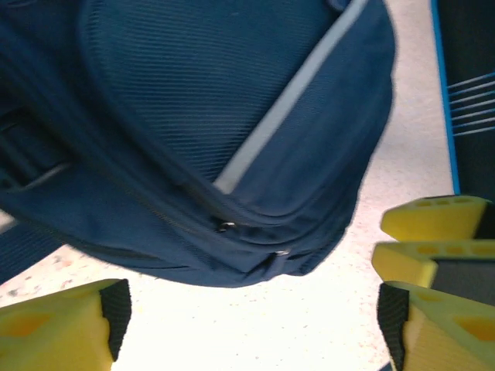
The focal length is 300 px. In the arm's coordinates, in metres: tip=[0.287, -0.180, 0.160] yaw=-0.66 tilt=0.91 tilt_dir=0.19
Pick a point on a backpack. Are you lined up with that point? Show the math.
Backpack: pixel (188, 141)
Going straight down, the gripper lands at: (129, 265)
Gap right in the picture ≈ 0.004 m
Gap up in the picture ≈ 0.063 m
Picture right, in the arm's axes = (cos(yaw), sin(yaw)) = (cos(-0.66), sin(-0.66)) = (0.790, -0.613)
Picture up, in the arm's axes = (-sin(yaw), cos(yaw)) = (0.613, 0.790)
Move = gap right × picture right + gap up × picture up = 0.004 × (0.790, -0.613) + 0.063 × (0.613, 0.790) = (0.042, 0.047) m
Goal = tip + move = (0.287, -0.180) + (0.042, 0.047) = (0.329, -0.133) m
Distance to move = √(0.042² + 0.047²) = 0.063 m
Lined up (within 0.02 m)? 0.063 ≥ 0.02, so no
